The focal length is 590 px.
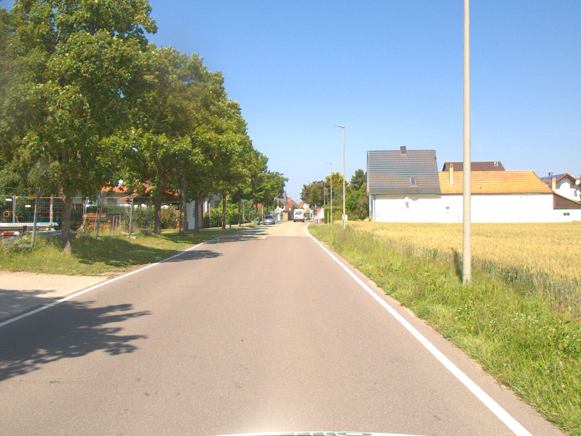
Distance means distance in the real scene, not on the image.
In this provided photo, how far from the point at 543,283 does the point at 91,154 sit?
13.0 meters

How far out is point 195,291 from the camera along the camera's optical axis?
11.6 metres

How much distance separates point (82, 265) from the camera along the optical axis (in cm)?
1685

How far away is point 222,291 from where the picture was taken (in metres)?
11.7

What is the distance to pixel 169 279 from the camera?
13664mm

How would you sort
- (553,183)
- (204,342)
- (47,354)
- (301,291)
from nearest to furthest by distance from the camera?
(47,354)
(204,342)
(301,291)
(553,183)

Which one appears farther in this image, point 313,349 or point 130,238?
point 130,238

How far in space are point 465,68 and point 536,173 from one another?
7409 cm

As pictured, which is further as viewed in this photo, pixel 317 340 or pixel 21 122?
pixel 21 122

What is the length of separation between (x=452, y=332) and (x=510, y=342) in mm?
1153

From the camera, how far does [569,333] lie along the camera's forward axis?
19.8 ft

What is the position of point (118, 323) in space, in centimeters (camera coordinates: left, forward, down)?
(242, 824, 142)

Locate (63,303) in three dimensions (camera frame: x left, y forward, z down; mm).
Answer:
(3903, 10133, 1411)

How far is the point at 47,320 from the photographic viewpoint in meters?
8.45

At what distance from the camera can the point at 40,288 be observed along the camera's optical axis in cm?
1185

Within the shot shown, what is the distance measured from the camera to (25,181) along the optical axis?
39133 millimetres

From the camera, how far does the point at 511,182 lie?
7853 centimetres

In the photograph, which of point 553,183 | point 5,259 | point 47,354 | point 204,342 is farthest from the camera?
point 553,183

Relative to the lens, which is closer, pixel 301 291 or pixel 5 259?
pixel 301 291

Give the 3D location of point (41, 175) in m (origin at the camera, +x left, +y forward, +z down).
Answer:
(16.14, 38.05, -2.64)

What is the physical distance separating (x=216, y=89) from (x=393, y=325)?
3173cm

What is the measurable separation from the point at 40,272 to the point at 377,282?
8.22 metres

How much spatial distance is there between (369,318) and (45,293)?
257 inches
